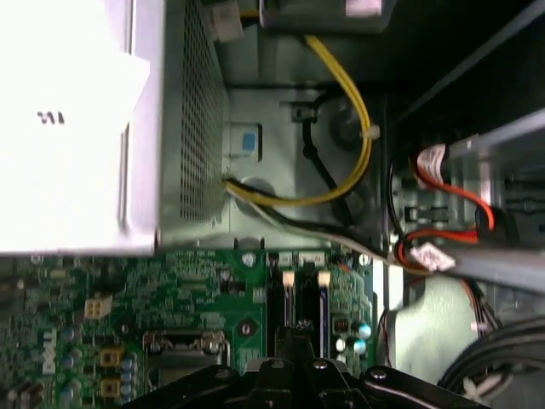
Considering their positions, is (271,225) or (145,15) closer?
(145,15)

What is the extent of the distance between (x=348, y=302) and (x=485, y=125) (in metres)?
0.127

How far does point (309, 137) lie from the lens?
228 mm

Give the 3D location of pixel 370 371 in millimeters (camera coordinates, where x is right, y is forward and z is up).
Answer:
(30, 103, -50)

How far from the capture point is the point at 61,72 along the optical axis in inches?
2.87

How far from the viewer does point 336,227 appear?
0.703 ft

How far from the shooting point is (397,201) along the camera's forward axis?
0.223 m

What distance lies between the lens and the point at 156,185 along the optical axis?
73mm

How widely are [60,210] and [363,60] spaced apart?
170 millimetres

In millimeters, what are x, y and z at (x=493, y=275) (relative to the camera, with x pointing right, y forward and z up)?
(79, 118, -24)

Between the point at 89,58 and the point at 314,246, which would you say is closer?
the point at 89,58

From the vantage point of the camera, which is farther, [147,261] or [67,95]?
[147,261]

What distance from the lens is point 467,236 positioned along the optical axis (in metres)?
0.154

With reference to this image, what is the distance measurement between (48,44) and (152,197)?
0.041m

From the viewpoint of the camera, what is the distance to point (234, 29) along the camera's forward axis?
141 mm

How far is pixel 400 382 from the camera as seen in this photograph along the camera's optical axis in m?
0.095

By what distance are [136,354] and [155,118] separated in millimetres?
182

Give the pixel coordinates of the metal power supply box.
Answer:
(103, 128)
